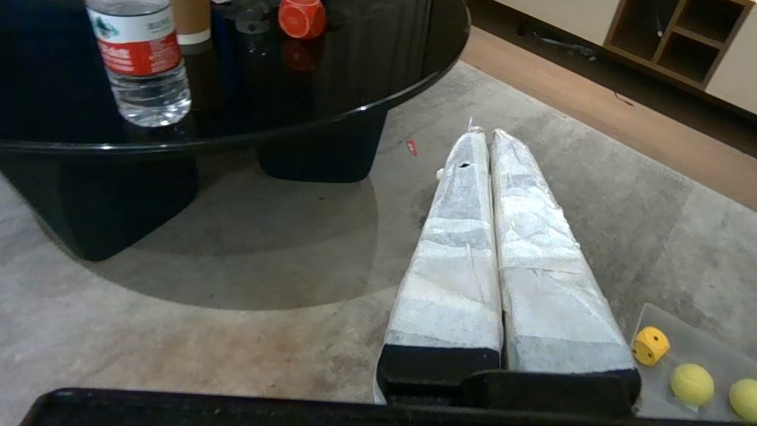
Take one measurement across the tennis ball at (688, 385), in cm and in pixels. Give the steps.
True size ≈ 6.8 cm
Edges: (671, 385), (713, 385)
Size in pixels = 713 - 671 = 42 px
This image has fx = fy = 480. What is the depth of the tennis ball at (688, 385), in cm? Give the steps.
Distance = focal length * true size / size in pixels = 480 * 6.8 / 42 = 77.7 cm
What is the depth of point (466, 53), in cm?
177.8
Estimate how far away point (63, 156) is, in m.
0.44
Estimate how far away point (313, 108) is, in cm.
54.5
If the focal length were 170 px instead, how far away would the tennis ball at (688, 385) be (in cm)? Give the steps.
Distance = focal length * true size / size in pixels = 170 * 6.8 / 42 = 27.5 cm
